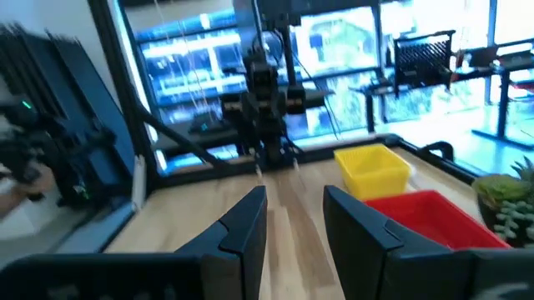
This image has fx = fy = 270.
what move, relative to the hand itself, reaches the red basket at <421, 209>
Use millimeters. Positive means left and up and forward. -> (-227, -179, +267)
Moving forward 94 mm along where it's aimed, does the hand stay short of the potted plant at <505, 191>? -> Yes.
lateral offset of the potted plant at <505, 191> from the gripper fingers? Use millimeters. Use signs: + is left. -> -305
Is the yellow basket at <371, 179> inside 1000 mm of the manipulator's finger tips? -> Yes.
